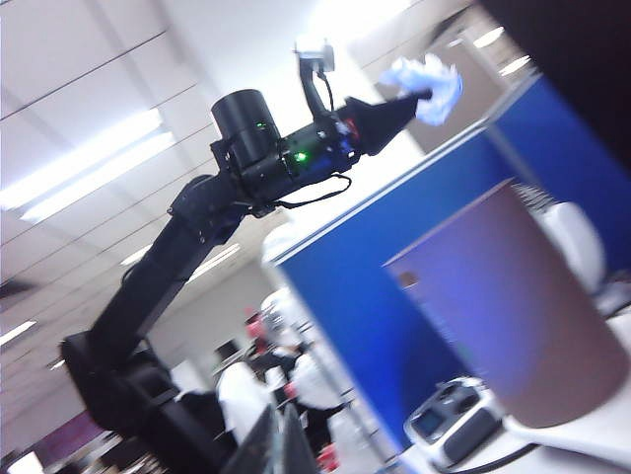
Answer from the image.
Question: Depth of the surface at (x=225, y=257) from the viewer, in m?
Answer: around 4.981 m

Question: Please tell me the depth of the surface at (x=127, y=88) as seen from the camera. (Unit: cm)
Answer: around 243.9 cm

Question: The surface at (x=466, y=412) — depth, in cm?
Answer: around 70.2 cm

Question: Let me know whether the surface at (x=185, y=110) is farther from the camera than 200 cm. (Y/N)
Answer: Y

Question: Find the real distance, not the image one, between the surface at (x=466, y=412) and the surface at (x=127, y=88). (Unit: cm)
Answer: around 240.6 cm

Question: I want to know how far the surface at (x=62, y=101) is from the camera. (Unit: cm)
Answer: around 225.1 cm

